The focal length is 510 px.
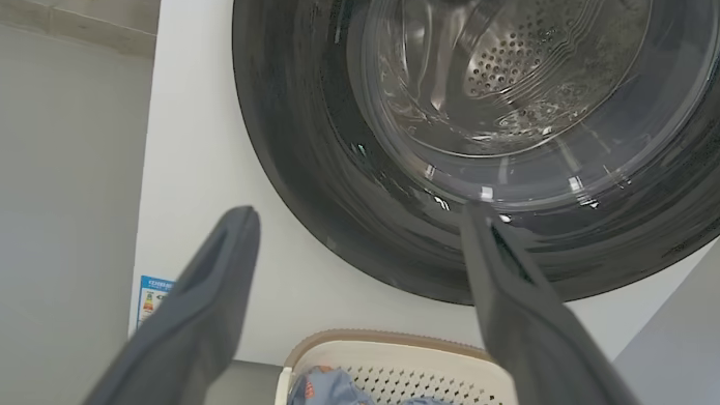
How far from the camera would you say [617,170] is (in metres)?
0.490

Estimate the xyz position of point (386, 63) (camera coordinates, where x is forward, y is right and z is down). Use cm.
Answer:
(42.9, 2.3, -11.8)

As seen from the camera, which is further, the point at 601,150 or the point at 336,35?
the point at 601,150

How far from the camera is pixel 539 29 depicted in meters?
0.435

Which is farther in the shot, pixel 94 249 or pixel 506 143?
pixel 94 249

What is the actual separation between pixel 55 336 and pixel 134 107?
52.3cm

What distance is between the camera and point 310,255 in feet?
1.739

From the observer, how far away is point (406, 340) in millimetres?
587

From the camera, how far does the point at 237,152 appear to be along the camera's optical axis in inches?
17.70

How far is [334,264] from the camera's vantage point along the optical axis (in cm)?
54.0

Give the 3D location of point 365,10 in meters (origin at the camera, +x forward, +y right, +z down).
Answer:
(0.376, 0.004, -0.146)

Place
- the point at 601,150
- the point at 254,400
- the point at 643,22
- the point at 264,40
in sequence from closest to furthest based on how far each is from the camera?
the point at 264,40
the point at 643,22
the point at 601,150
the point at 254,400

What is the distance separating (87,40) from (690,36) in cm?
118.2

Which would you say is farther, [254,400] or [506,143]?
[254,400]

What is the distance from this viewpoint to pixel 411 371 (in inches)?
23.87

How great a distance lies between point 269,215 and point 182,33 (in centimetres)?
18.7

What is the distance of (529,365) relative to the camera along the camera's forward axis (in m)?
0.085

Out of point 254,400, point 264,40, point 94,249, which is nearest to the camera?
point 264,40

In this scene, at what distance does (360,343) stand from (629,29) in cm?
40.8

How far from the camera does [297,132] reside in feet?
1.337

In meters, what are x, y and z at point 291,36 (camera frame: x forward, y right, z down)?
(0.361, -0.049, -0.119)

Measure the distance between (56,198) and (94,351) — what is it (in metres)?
0.275

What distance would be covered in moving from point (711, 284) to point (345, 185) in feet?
3.606
